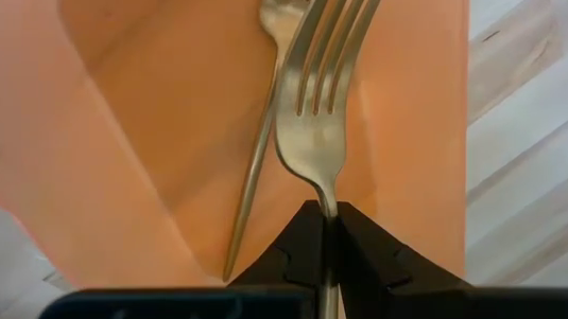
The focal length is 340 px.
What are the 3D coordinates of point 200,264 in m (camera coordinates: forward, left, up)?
(0.194, 0.047, -0.059)

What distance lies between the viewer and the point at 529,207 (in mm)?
227

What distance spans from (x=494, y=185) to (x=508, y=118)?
4.7 cm

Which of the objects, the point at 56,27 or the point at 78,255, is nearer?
the point at 56,27

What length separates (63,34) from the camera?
0.128 meters

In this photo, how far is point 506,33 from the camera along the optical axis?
16.2 cm

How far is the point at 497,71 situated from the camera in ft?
0.562

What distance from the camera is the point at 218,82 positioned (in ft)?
0.482

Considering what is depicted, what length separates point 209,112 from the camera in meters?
0.153

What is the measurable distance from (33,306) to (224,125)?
0.145 m

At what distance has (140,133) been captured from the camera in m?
0.151

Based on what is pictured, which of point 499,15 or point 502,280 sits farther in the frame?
point 502,280

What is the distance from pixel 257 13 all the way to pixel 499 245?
0.755ft

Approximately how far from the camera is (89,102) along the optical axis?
0.141 metres

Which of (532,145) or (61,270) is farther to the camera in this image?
(532,145)

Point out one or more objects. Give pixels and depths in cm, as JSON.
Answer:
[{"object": "tines", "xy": [341, 15], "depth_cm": 9.8}, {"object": "gold fork", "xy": [324, 68], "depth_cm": 10.0}]

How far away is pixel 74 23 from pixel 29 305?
5.97 inches

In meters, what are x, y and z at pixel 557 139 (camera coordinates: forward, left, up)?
(0.202, -0.168, 0.012)
